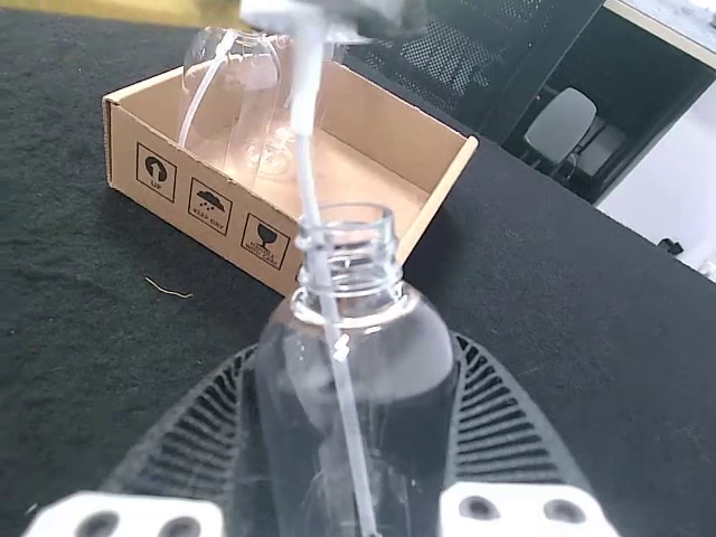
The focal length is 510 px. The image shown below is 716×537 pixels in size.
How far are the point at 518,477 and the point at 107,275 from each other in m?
0.198

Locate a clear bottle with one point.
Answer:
(352, 370)

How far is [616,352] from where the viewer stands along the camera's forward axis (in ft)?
0.967

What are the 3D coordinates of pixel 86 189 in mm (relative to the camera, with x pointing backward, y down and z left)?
(-251, -36, 131)

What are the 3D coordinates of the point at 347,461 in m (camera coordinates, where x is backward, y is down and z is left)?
(-0.096, 0.037, 0.001)

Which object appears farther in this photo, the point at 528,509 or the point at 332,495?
the point at 332,495

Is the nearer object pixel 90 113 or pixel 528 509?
pixel 528 509

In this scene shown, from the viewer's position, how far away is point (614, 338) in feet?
0.990

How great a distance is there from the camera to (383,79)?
0.433 m

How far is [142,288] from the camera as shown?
0.227m

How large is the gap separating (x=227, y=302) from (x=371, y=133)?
16.3 centimetres

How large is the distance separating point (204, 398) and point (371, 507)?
1.51 inches

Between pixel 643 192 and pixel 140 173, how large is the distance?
60.44 inches

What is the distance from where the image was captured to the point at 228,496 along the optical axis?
8.2cm

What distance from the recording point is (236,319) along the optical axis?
0.759 ft

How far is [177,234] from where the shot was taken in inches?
9.91

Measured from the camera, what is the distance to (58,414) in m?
0.184
